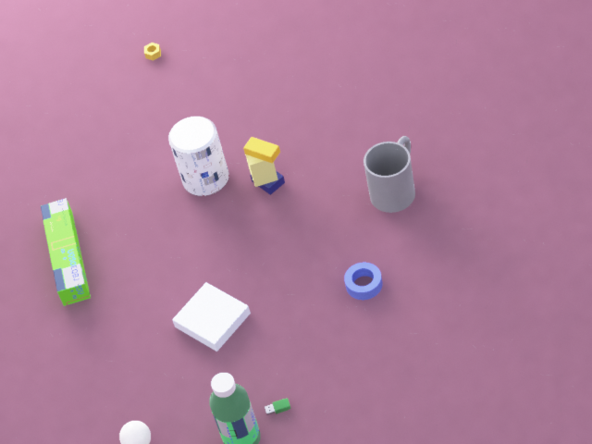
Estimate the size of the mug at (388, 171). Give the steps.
Actual size ≈ 10.7 cm
Opposite edges: (386, 141), (392, 212)
Size in pixels = √((392 - 386)² + (212 - 141)²) = 71 px
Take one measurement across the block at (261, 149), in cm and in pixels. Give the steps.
Actual size ≈ 5.1 cm
Opposite edges: (246, 145), (277, 155)
Size in pixels = √((277 - 246)² + (155 - 145)²) = 33 px
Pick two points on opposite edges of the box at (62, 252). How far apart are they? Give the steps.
Actual size ≈ 4.5 cm
Opposite edges: (50, 255), (79, 249)
Size in pixels = √((79 - 50)² + (255 - 249)²) = 30 px
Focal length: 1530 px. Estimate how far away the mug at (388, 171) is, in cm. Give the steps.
Depth = focal length × actual size / size in pixels = 1530 × 10.7 / 71 = 230.6 cm
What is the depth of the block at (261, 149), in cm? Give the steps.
Depth = focal length × actual size / size in pixels = 1530 × 5.1 / 33 = 236.5 cm
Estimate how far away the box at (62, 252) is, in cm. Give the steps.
Depth = focal length × actual size / size in pixels = 1530 × 4.5 / 30 = 229.5 cm
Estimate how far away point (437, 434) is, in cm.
205.2
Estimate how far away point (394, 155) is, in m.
2.29
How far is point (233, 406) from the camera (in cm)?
199.6
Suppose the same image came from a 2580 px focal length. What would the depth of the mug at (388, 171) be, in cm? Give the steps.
Depth = focal length × actual size / size in pixels = 2580 × 10.7 / 71 = 388.8 cm
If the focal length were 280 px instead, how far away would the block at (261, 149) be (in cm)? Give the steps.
Depth = focal length × actual size / size in pixels = 280 × 5.1 / 33 = 43.3 cm
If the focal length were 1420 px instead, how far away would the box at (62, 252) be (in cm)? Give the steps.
Depth = focal length × actual size / size in pixels = 1420 × 4.5 / 30 = 213.0 cm
